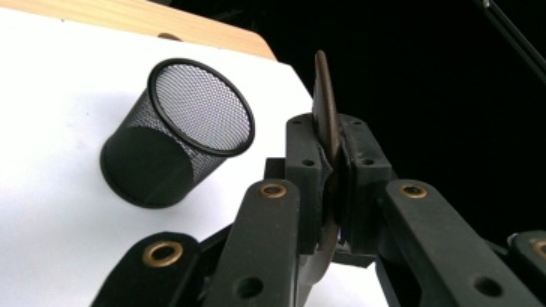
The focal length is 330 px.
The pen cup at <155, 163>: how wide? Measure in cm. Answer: 7 centimetres
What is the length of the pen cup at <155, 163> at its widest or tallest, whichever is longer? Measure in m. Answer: 0.13 metres
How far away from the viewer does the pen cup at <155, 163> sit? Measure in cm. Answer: 24 centimetres
